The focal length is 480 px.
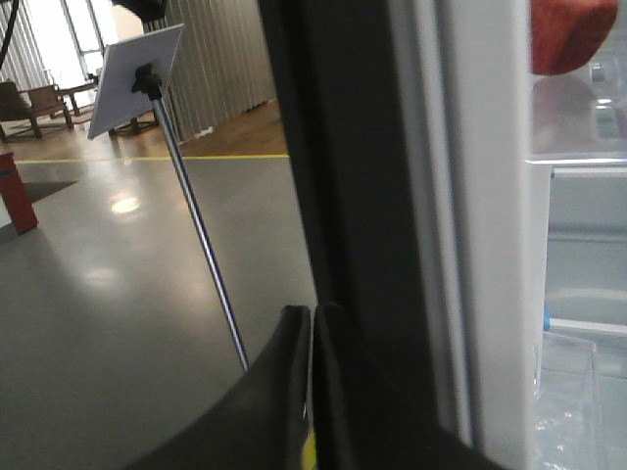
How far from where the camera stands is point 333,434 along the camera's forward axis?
0.07 meters

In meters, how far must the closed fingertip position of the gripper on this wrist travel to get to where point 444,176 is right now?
0.07

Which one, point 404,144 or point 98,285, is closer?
point 404,144

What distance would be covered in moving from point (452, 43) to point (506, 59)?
0.01m

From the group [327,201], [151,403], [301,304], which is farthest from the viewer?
[301,304]

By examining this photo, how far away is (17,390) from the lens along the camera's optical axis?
1.89m

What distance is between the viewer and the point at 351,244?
0.541ft

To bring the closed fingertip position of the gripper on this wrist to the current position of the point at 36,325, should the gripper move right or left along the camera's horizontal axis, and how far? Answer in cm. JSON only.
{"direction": "left", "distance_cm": 130.8}

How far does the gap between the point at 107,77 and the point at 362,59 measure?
94.0cm

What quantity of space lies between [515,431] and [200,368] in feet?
5.77

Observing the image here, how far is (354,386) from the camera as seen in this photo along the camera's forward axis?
0.09 m

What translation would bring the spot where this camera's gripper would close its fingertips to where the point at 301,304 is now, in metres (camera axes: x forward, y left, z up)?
(1.961, 0.047, -0.335)

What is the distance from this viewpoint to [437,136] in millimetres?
151

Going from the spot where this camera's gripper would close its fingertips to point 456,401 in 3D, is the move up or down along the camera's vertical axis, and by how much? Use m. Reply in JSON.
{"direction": "down", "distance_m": 0.038}

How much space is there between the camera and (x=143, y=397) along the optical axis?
5.636ft

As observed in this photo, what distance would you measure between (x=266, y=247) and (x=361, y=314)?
8.243ft

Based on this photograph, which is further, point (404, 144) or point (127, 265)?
point (127, 265)

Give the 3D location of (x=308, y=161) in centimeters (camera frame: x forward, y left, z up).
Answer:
(15.8, 0.1, 1.9)

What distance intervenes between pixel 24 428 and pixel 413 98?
1989mm

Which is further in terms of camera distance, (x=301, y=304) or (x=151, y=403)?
(x=301, y=304)

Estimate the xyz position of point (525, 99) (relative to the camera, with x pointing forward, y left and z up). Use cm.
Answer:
(14.0, -6.1, 3.4)

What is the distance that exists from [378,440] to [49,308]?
2.77 meters

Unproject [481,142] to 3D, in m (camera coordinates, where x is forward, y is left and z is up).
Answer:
(0.149, -0.051, 0.023)

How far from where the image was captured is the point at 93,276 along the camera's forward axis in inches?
107.00

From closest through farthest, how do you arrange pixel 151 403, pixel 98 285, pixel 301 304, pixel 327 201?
pixel 327 201 < pixel 151 403 < pixel 301 304 < pixel 98 285

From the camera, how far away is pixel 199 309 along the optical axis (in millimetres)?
2188

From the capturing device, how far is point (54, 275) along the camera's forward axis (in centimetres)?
282.9
